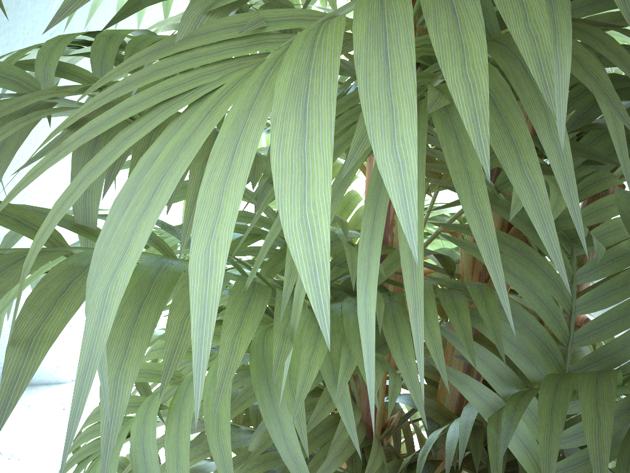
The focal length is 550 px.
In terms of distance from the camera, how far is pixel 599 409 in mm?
218

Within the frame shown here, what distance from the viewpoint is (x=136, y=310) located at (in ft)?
0.64

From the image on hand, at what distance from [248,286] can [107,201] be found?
137 cm

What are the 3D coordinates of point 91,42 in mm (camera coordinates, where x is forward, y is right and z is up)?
(295, -120, 104)

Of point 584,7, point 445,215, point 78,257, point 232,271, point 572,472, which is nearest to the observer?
point 78,257

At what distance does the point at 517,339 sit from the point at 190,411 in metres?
0.18

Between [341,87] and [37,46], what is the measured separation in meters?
0.15

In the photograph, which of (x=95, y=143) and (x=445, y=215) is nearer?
(x=95, y=143)

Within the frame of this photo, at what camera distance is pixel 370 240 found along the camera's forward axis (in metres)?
0.20

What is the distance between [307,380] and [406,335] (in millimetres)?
64

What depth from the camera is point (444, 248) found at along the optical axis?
562mm

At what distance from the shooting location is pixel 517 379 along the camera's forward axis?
301mm

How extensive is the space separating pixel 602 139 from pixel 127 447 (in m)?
1.77

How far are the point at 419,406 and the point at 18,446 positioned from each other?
5.89ft

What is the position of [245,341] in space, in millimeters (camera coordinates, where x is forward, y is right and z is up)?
(210, -27, -40)

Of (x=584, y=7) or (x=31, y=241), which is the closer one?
(x=584, y=7)

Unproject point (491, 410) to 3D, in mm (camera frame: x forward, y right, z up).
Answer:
(295, 96, -94)

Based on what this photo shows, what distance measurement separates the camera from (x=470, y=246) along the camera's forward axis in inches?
12.7

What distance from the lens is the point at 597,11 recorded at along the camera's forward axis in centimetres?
36

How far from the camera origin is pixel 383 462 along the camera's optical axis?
38 centimetres

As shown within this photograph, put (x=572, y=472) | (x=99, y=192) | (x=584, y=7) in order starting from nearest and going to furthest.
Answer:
(x=99, y=192)
(x=572, y=472)
(x=584, y=7)

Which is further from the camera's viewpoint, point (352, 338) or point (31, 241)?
point (31, 241)

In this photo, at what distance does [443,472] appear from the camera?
388 mm
